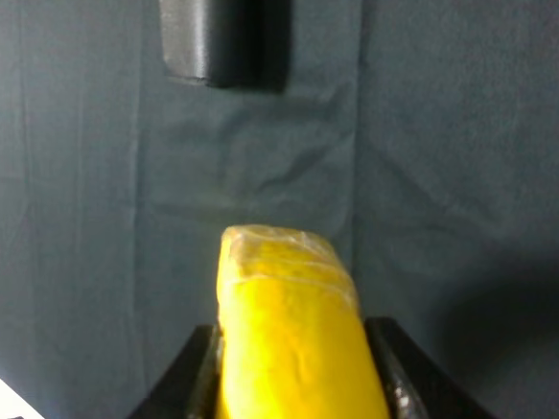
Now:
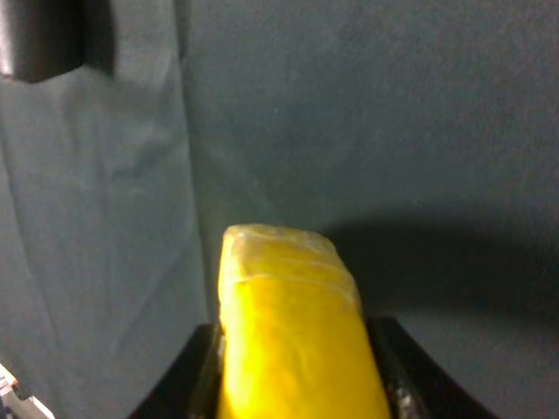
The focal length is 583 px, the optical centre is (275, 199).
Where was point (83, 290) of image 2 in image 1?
[197, 317]
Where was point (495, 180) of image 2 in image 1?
out of view
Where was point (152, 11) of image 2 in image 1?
[334, 31]
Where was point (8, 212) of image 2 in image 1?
[125, 248]
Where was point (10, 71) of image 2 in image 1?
[204, 74]
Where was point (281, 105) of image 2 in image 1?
[456, 94]
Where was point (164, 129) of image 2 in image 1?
[327, 133]
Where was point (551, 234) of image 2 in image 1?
out of view
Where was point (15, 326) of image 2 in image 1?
[98, 378]
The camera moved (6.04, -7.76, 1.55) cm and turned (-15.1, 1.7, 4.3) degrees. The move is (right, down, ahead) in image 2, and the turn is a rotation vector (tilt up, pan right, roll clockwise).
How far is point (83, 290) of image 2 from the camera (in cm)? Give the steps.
Same point in image 1: (197, 317)
Lens distortion: small
With the camera's turn undone = (197, 317) rotated by (15.1, -1.7, -4.3) degrees = (184, 168)
Disparity in y = 168 − 290 = -122 px
Pixels from centre = 168 − 199 = -31 px
Depth = (focal length × move down − pixels from centre × move ahead) / disparity = (583 × (-7.76) − (-31) × 1.55) / (-122) = (-4524.08 − (-48.05)) / (-122) = -4476.03 / (-122) = 36.7 cm
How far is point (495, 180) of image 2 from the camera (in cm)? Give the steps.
Same point in image 1: out of view, so can't triangulate
Depth ≈ 16.6 cm
